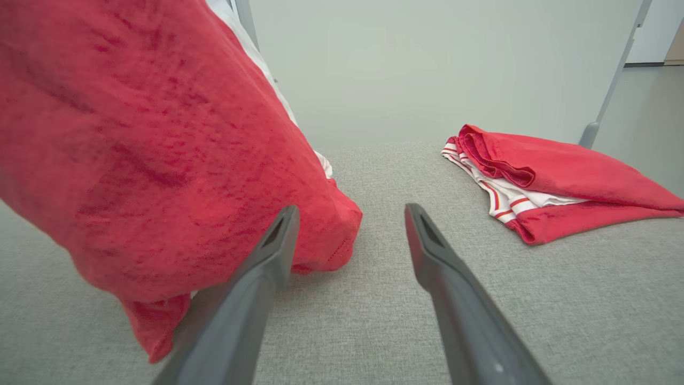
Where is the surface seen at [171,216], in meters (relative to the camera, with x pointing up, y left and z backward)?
(-0.013, 0.087, -0.134)

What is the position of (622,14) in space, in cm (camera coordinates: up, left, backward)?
(43.5, -69.5, -59.7)

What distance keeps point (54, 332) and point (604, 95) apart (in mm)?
1164

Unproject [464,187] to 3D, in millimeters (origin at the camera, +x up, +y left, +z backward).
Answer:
(4, -143, -306)

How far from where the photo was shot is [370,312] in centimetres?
19.2

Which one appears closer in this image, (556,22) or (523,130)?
(556,22)

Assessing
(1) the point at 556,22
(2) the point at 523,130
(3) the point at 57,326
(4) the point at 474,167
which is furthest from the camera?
(2) the point at 523,130

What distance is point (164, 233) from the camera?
134 millimetres

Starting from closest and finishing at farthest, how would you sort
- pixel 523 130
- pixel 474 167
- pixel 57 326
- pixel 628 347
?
1. pixel 628 347
2. pixel 57 326
3. pixel 474 167
4. pixel 523 130

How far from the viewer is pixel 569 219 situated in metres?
0.237

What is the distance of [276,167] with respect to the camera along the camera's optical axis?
147 mm

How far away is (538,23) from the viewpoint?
0.615 m

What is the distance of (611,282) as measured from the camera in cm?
19.6

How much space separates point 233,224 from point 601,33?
0.954 meters

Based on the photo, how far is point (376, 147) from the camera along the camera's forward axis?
17.16 inches

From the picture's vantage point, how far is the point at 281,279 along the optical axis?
8.6 centimetres

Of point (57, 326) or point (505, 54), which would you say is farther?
point (505, 54)

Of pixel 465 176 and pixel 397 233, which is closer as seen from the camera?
pixel 397 233

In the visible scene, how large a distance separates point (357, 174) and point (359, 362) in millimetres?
225

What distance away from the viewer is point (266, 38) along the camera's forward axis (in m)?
0.637

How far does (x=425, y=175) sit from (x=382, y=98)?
44.6 centimetres

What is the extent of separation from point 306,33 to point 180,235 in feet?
2.090

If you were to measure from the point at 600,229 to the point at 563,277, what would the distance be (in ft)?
0.283
